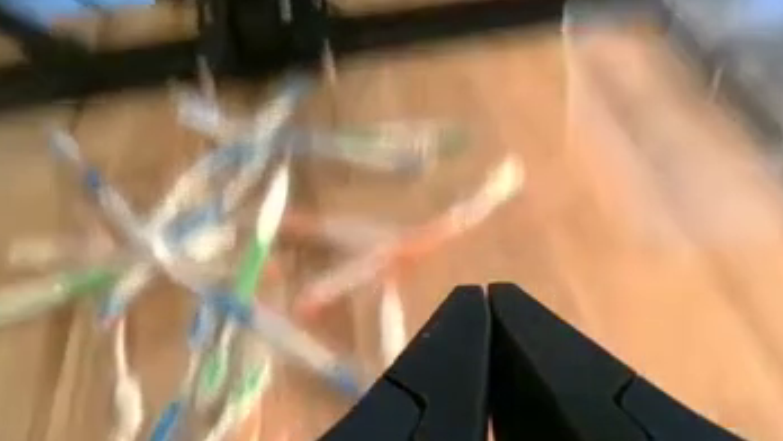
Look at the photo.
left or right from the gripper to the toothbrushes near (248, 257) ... left
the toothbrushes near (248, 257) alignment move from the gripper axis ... left by 4.9 inches, down by 6.0 inches
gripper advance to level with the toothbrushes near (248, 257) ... 12.8 inches
